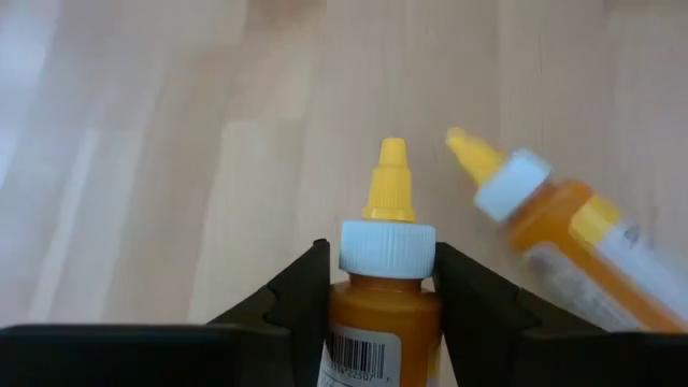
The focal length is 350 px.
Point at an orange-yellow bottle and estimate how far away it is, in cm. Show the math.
Position in the image: (617, 283)
Edges: (533, 268), (597, 194)
Apparent size = √((597 − 533)² + (268 − 194)²) = 98 px
Physical size ≈ 3.2 cm
Distance = focal length × physical size / apparent size = 350 × 3.2 / 98 = 11.4 cm
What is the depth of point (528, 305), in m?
0.067
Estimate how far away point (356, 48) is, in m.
0.183
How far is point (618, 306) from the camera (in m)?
0.107
